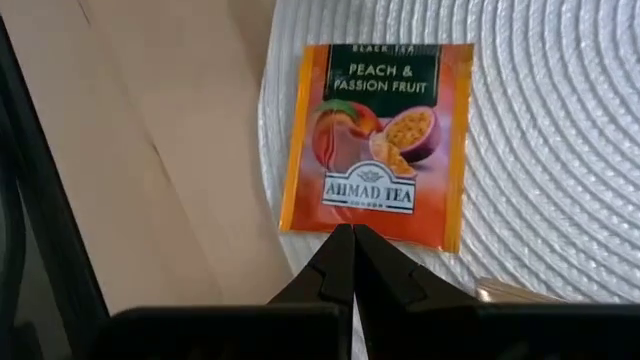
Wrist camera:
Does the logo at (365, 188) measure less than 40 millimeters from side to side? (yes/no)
yes
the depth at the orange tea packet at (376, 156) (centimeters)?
approximately 11.6 centimeters
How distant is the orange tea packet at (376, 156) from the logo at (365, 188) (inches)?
approximately 0.5 inches
